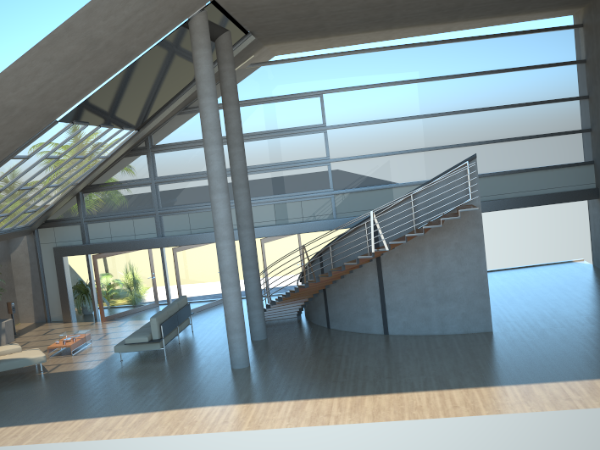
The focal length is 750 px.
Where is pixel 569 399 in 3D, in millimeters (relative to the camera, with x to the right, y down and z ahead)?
(3887, 2525, 10993)

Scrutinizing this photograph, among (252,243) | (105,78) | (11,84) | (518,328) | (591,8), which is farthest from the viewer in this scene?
(591,8)

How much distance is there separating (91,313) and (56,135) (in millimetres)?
9192

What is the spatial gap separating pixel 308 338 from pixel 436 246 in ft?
11.6

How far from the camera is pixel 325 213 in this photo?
2070 centimetres

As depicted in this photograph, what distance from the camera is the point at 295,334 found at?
56.5ft

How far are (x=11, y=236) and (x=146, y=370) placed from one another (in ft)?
26.3

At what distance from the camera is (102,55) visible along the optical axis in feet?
43.0

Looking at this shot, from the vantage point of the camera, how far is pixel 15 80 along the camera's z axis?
11.6m

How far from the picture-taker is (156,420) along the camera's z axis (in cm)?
1201

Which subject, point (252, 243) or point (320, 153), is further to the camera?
point (320, 153)

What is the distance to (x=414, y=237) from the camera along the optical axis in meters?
15.6

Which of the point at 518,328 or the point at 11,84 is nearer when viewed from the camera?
the point at 11,84

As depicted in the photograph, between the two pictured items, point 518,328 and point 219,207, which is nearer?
point 219,207

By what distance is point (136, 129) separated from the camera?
763 inches

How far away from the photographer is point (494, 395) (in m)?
11.5

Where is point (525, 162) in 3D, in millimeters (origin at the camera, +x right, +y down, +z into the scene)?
(6166, -1718, 20885)

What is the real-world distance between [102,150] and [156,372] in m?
6.65

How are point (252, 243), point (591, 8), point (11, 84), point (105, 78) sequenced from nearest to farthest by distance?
point (11, 84)
point (105, 78)
point (252, 243)
point (591, 8)

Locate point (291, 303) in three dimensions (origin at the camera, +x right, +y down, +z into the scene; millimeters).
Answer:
(-190, 1845, 17574)

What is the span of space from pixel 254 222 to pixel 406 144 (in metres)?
4.67

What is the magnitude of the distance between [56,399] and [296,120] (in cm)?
1006

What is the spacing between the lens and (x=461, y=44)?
20.5m
